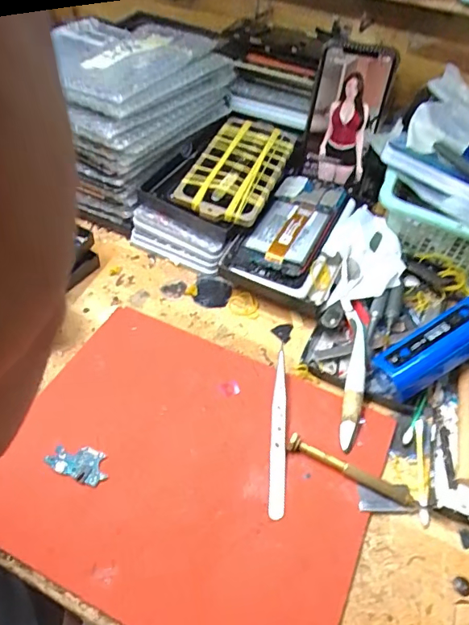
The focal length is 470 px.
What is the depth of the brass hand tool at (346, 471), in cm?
33.3
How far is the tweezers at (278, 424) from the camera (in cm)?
35.1
